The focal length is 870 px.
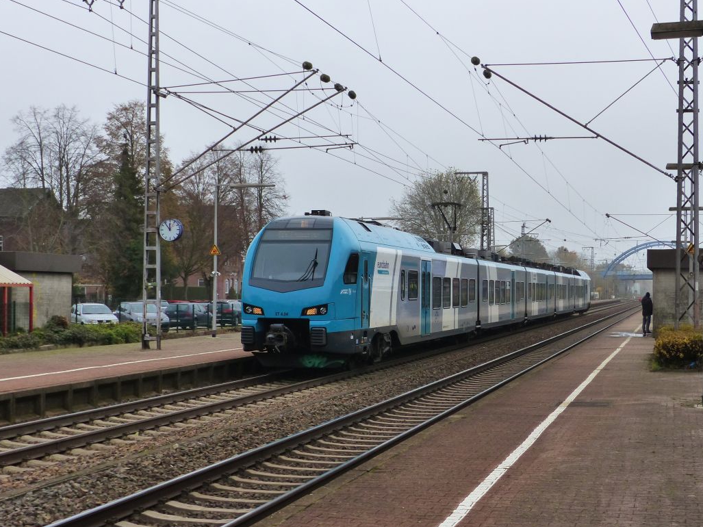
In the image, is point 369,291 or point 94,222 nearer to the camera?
point 369,291

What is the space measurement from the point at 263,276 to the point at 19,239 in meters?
42.4

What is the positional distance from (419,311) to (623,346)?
848 cm

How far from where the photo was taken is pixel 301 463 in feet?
31.5

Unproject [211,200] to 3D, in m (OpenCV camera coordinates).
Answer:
(-10.63, -4.75, 65.97)

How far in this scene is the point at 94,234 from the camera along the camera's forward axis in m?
57.1

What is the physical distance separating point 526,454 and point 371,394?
253 inches

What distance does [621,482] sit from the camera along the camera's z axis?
7.89 m

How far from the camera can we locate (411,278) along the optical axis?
70.5 ft

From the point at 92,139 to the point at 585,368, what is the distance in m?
42.9

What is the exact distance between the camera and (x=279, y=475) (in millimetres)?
8868

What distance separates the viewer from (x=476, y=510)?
6968 mm

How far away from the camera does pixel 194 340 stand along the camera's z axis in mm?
29285

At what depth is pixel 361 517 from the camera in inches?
272

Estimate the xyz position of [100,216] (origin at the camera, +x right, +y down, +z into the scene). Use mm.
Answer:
(-16361, -3063, 57046)

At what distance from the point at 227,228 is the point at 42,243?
624 inches

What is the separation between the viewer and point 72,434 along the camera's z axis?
11.8 meters

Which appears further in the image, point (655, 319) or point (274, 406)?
point (655, 319)

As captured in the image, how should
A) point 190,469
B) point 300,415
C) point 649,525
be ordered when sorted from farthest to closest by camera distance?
point 300,415 → point 190,469 → point 649,525

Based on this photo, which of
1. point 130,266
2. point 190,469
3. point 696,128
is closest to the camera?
point 190,469

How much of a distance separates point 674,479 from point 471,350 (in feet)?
61.9

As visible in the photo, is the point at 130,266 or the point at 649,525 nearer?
the point at 649,525

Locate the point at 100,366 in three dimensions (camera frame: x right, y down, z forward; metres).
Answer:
(-5.41, 2.22, 18.82)
